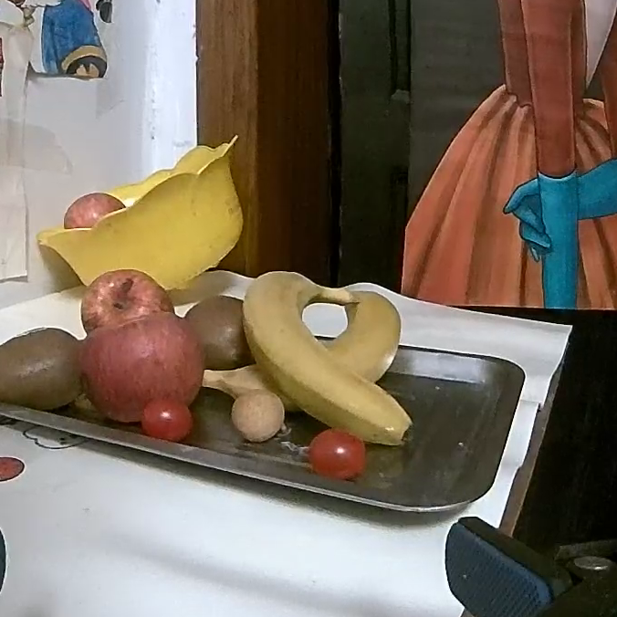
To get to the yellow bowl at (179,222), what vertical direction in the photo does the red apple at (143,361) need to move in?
Up
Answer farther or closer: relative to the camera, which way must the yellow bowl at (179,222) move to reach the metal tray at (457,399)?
Closer
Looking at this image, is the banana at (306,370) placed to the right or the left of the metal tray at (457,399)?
Left
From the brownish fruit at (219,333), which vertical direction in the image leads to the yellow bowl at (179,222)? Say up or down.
Up
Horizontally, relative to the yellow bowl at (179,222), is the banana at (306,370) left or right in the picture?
Right
